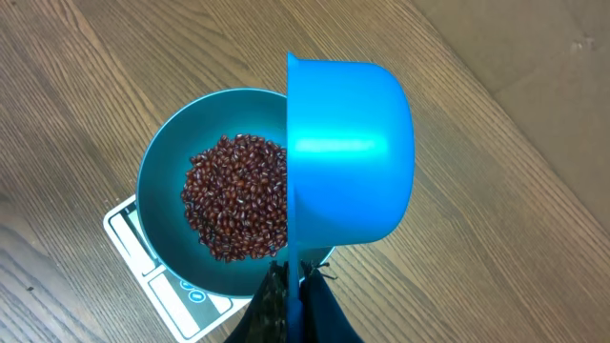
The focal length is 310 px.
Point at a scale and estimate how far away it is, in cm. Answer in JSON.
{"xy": [193, 310], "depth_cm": 29.7}
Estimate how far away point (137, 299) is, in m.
0.306
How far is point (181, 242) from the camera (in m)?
0.269
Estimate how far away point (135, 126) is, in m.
0.341
